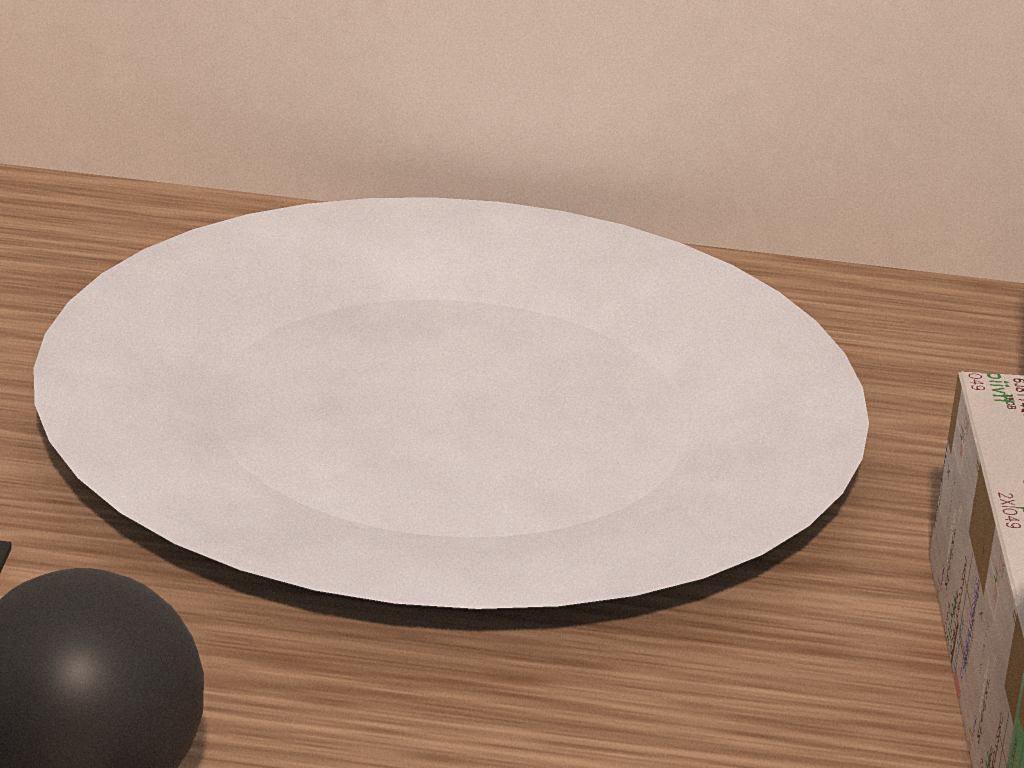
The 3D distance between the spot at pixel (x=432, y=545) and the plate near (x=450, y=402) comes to nine centimetres.
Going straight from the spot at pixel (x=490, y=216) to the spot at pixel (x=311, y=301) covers eight centimetres.
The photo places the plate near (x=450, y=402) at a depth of ninety-two centimetres.
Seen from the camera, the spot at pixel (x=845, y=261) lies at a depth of one hundred three centimetres.
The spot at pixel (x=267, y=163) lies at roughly one hundred four centimetres from the camera.
